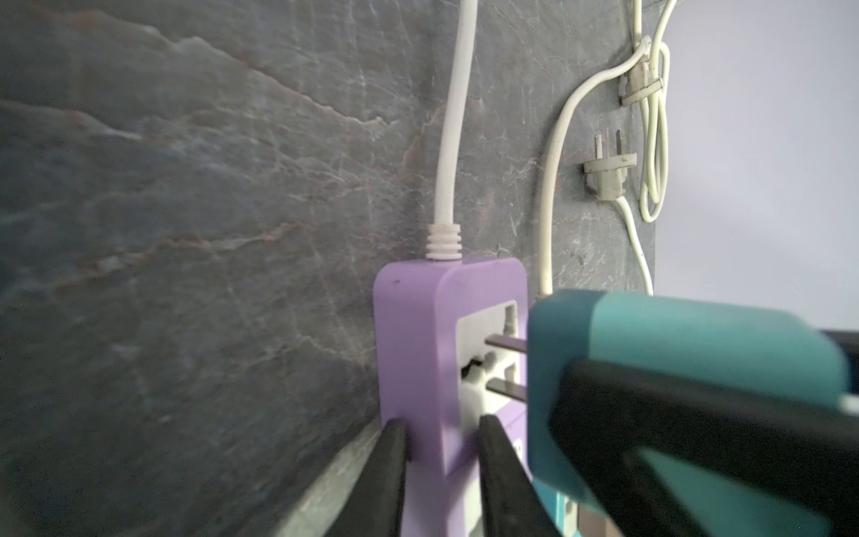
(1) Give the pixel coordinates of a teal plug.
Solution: (651, 334)
